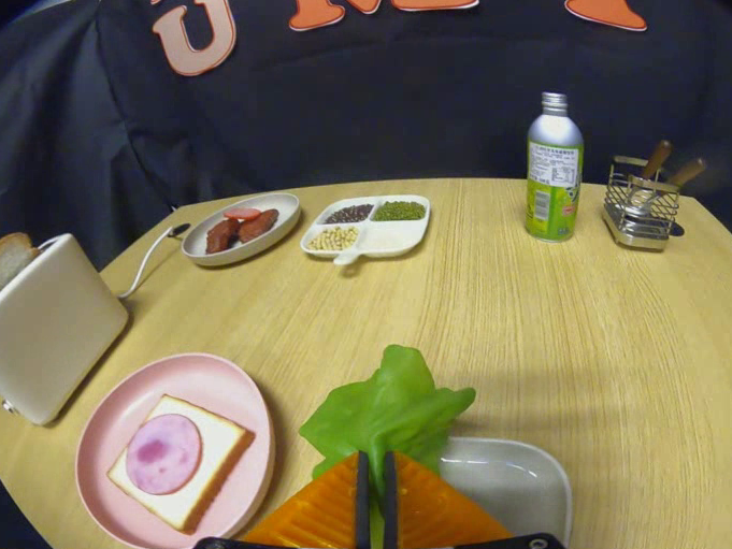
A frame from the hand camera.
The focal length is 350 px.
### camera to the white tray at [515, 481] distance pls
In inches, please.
6.1

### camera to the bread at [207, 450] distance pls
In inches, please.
7.9

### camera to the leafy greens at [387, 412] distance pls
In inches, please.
5.8

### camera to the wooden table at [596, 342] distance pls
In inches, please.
9.7

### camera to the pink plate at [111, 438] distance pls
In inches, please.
8.9

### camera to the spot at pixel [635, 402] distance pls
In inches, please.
7.4

